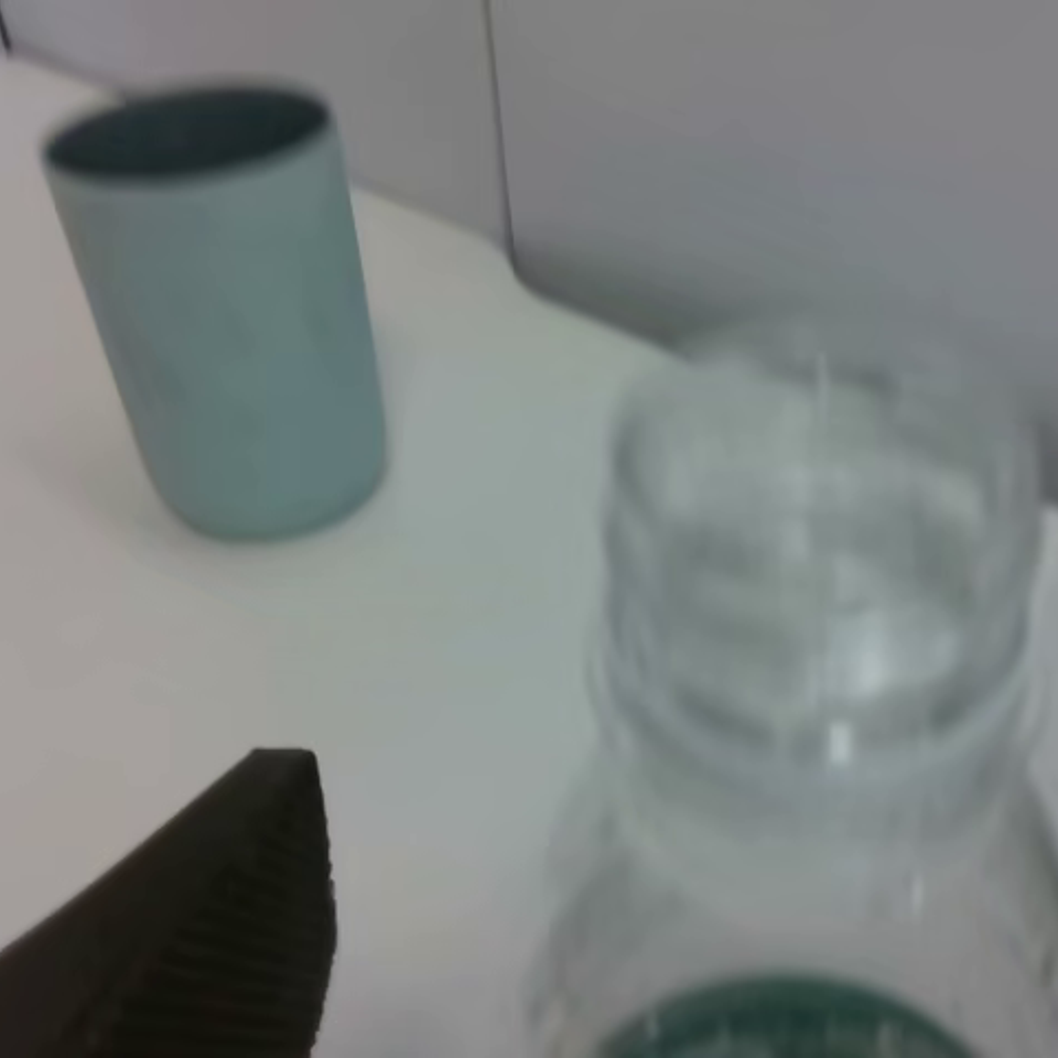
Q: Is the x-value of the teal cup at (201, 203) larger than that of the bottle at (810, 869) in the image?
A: no
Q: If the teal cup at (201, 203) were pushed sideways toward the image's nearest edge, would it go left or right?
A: left
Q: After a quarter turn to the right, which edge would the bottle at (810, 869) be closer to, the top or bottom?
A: bottom
